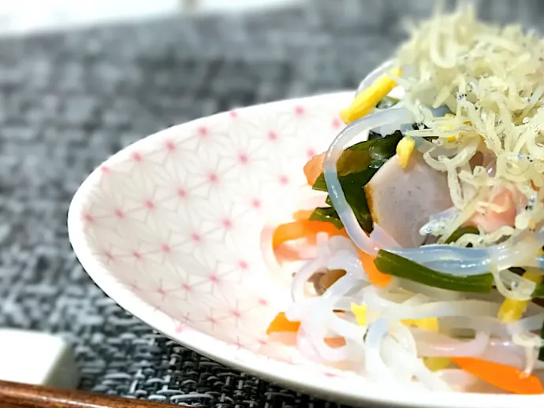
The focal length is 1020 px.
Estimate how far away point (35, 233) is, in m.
0.33
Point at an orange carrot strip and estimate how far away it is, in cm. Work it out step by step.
Location: (501, 376)
Endpoints: (450, 358), (543, 390)
Span in pixels = sqrt((543 - 450)^2 + (390 - 358)^2) = 98 px
Actual span: about 2.2 cm
Depth = focal length * actual span / span in pixels = 1020 * 2.2 / 98 = 22.9 cm
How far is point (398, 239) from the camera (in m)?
0.24
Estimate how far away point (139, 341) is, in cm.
27.7
